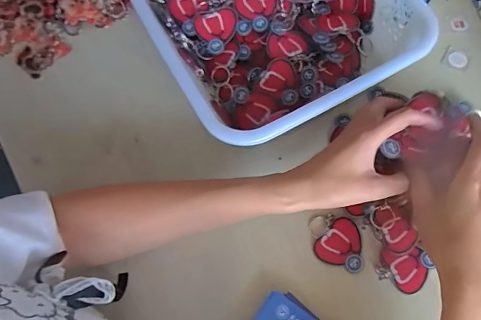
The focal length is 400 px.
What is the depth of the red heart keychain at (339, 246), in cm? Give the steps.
Opposite edges: (346, 214), (346, 271)
Real span ≈ 5.7 cm
Span in the image = 271 - 214 = 57 px
Depth = focal length × real span / span in the image = 400 × 5.7 / 57 = 40.0 cm
